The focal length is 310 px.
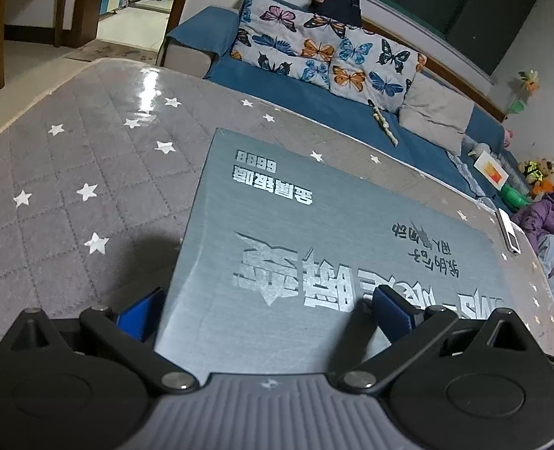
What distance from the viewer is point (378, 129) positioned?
1537mm

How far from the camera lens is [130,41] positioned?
199.4 centimetres

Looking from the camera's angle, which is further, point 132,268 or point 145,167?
point 145,167

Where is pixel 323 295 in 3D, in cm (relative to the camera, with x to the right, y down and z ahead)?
(2.2, 3.3, 14.3)

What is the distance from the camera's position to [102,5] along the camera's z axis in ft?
6.502

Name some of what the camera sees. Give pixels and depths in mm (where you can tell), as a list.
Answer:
- purple jacket [551,221]
- long blue sofa [305,92]: 1485 mm

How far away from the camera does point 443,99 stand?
1.772 m

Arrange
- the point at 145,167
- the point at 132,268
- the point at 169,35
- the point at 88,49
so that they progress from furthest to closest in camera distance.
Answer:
the point at 88,49, the point at 169,35, the point at 145,167, the point at 132,268

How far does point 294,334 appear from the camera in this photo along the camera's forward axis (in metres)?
0.126

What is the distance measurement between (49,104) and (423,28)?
280.8 cm

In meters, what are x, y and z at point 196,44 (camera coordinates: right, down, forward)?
(-0.319, -0.718, 1.069)

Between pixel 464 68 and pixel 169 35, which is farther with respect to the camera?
pixel 464 68

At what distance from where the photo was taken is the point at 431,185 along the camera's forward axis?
604 mm

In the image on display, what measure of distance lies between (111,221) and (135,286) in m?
0.075

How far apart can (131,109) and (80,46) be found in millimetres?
2158

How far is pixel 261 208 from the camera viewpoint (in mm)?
158

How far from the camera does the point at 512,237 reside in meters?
0.621

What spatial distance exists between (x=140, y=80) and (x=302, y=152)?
0.988 ft
